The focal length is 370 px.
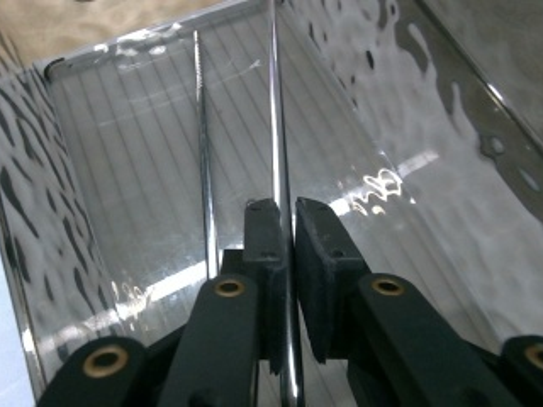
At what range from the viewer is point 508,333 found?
0.157 m

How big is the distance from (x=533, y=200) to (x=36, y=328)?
151mm

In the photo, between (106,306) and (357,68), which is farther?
(357,68)

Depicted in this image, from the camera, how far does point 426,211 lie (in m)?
0.177

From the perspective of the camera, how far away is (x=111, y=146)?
186 millimetres

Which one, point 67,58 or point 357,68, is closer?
point 357,68

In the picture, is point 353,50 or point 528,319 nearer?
point 528,319

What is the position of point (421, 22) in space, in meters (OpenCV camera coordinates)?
(0.054, -0.065, 0.135)

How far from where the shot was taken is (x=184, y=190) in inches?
7.07

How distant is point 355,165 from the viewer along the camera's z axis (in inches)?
7.48

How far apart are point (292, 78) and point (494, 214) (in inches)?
4.81

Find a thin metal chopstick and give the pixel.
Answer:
(275, 102)

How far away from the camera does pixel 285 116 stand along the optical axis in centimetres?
19.8

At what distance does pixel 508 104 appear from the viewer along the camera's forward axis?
0.119m

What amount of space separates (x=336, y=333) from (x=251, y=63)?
0.176 meters

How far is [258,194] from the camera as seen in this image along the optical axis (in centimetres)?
18.2

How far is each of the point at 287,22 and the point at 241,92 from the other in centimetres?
5.6

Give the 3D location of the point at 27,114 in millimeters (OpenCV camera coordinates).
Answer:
(-104, -38, 152)
